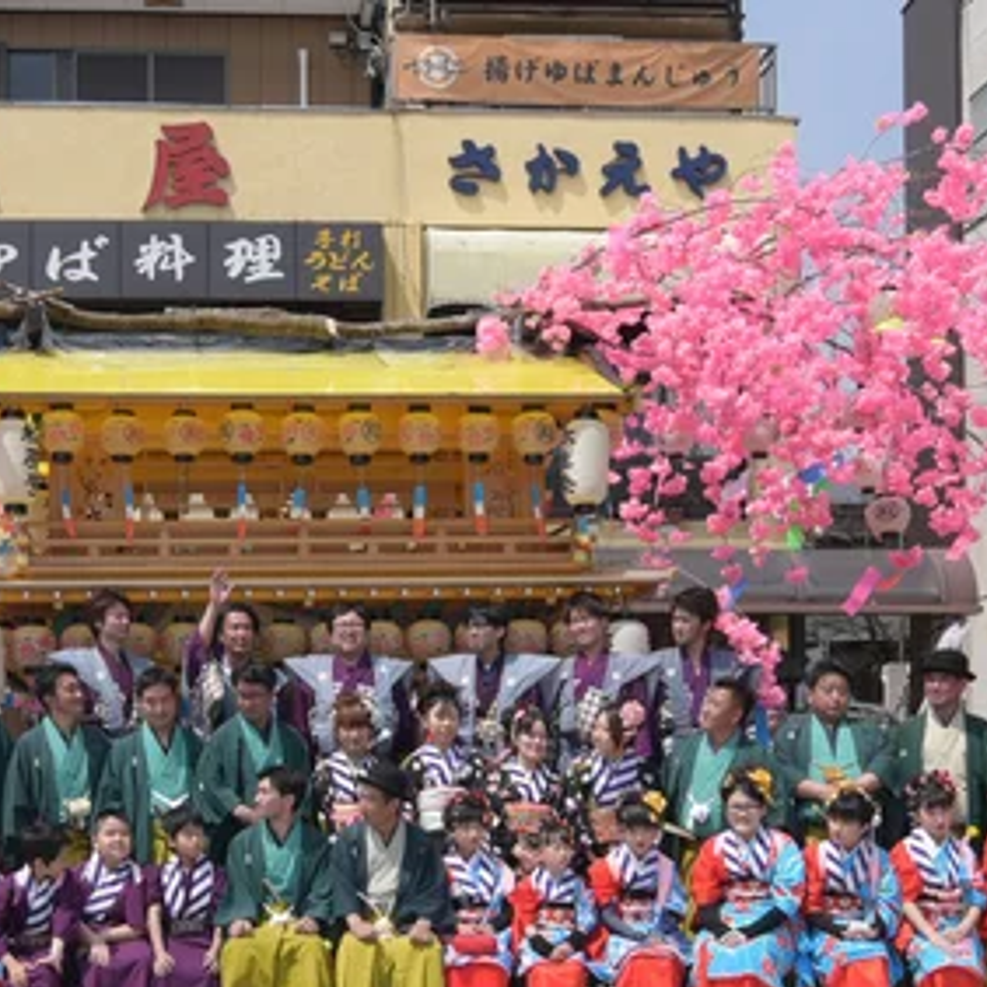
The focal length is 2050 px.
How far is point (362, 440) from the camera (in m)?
11.977
